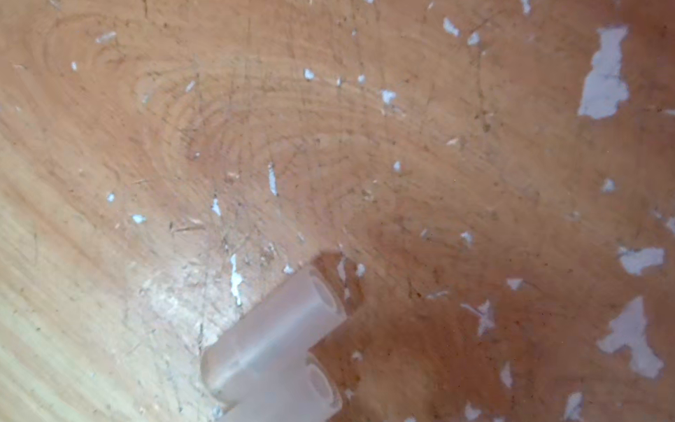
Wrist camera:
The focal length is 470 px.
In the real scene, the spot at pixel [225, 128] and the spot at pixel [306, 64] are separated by 3 centimetres, point to point.
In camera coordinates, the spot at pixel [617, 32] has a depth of 11 centimetres.
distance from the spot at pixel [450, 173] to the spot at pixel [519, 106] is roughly 2 centimetres
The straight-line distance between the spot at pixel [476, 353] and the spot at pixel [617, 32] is 8 centimetres.
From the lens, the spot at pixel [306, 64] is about 12 centimetres away.
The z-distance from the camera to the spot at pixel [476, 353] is 12 centimetres.
